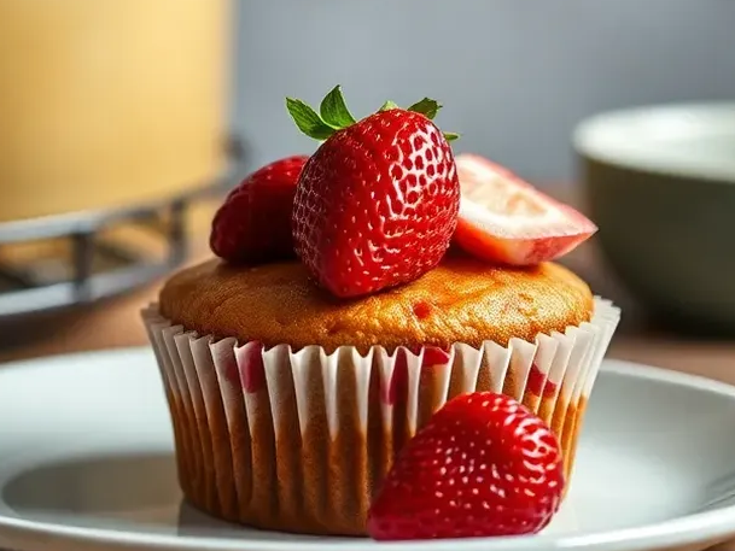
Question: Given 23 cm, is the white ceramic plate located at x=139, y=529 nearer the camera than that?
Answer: no

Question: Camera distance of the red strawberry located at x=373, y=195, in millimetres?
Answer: Depth: 481 mm.

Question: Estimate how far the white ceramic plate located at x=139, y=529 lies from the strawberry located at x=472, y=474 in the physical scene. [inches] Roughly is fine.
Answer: Just about 3 in.

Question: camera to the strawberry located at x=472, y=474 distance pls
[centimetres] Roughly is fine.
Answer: The strawberry located at x=472, y=474 sits about 47 cm away.

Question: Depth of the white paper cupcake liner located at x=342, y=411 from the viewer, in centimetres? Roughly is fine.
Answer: 50 cm.

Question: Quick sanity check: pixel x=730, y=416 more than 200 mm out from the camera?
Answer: yes

